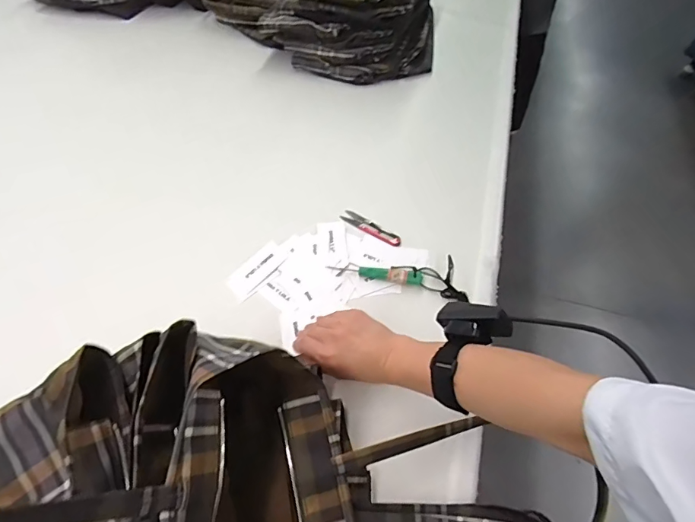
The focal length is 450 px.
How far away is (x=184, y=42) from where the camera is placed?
1.13m

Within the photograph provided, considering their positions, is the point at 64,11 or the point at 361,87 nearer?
the point at 361,87

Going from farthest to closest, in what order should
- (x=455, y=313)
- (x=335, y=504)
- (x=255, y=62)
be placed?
(x=255, y=62) → (x=455, y=313) → (x=335, y=504)

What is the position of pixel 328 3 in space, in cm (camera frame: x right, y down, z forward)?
(-3.8, -53.1, 92.1)

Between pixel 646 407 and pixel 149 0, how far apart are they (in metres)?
1.36

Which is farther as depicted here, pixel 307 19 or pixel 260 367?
pixel 307 19

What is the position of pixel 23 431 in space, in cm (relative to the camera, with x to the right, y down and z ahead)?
(-25.8, 13.5, 35.6)

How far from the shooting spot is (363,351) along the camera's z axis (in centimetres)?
46.6

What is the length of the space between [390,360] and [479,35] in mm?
962

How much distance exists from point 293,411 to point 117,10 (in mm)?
1211

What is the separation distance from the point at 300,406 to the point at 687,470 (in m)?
0.29

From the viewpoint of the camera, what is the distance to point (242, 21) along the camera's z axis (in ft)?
3.63

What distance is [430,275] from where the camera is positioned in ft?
2.09

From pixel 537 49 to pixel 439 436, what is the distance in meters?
2.14

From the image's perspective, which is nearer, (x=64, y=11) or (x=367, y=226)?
(x=367, y=226)

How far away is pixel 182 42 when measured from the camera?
3.701 ft

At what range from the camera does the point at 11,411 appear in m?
0.36

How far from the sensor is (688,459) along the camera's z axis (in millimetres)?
242

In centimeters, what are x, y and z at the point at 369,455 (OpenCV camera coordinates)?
(2.1, 18.3, 42.0)

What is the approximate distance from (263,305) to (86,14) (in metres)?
1.07

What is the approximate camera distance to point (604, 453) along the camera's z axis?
11.67 inches

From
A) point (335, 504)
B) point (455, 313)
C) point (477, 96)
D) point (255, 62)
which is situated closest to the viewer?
point (335, 504)

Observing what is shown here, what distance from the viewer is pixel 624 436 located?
27.7 centimetres
